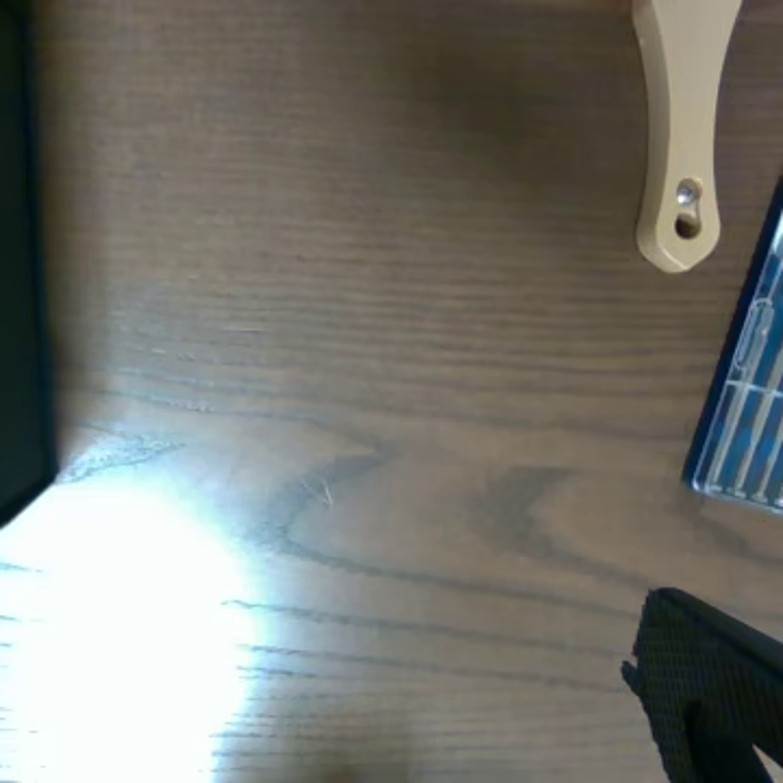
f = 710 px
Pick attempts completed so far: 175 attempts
The pale wooden handle near (688, 131) — how far ahead of the fingertips along the approach axis, in centimeters? Digits only.
Answer: 20.3
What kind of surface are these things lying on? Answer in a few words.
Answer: A brown wood-grain surface
How big a vertical shift, in the gripper's frame, aims the gripper at the pale wooden handle near (688, 131), in centimeters? Digits only. Positive means up.
Answer: 5.0
How much lateral travel brings the tool tip in line with the pale wooden handle near (688, 131), in centimeters? Digits only. Count right as positive.
Answer: 14.4
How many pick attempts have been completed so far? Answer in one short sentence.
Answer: 175 pick attempts have been completed so far.
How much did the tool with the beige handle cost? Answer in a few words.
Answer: Can't tell from the photo
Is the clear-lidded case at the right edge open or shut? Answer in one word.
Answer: Shut
